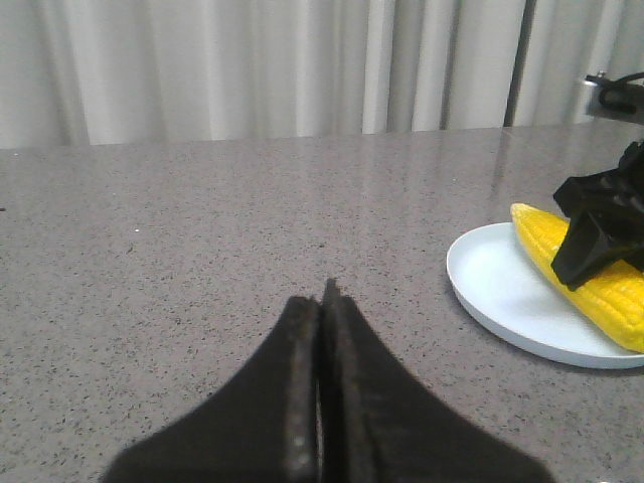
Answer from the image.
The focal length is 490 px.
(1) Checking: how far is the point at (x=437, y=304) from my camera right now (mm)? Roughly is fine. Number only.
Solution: 394
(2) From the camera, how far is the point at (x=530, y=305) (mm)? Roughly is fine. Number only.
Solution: 389
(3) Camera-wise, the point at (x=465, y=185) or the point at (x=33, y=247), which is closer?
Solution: point at (x=33, y=247)
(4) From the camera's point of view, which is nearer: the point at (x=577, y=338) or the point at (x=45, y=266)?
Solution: point at (x=577, y=338)
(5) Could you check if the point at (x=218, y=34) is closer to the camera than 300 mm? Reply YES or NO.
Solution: NO
